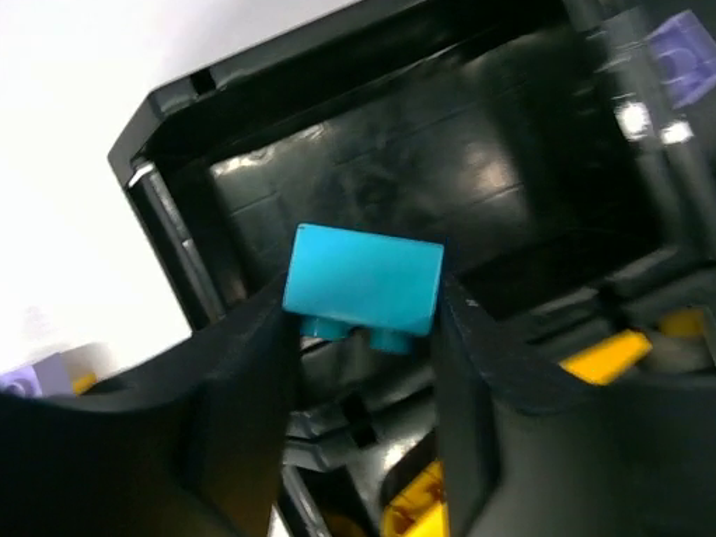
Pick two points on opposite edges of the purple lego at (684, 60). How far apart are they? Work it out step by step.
Actual size ≈ 3.3 cm
Endpoints: (660, 27), (707, 92)
Apparent size = √((707 − 660)² + (92 − 27)²) = 80 px
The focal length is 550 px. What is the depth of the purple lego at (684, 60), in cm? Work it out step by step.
Distance from the camera = focal length × actual size / apparent size = 550 × 3.3 / 80 = 22.7 cm
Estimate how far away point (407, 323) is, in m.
0.117
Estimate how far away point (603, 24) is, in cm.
16.8
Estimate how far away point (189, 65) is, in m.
0.242
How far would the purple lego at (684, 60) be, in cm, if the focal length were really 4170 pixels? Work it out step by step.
Distance from the camera = focal length × actual size / apparent size = 4170 × 3.3 / 80 = 172.0 cm
